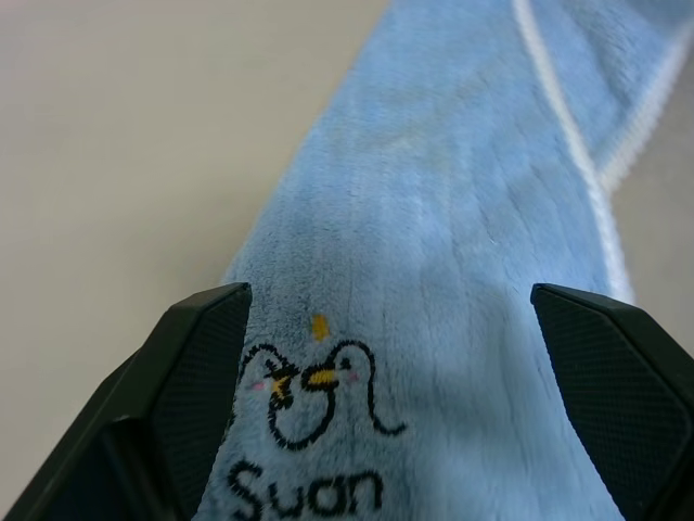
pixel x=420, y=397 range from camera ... 11 cm
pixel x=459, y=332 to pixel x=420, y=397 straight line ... 2 cm
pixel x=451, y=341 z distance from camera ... 12 cm
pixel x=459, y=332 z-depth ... 12 cm
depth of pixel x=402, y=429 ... 11 cm
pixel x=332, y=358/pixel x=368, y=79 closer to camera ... pixel x=332, y=358
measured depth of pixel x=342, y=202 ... 14 cm
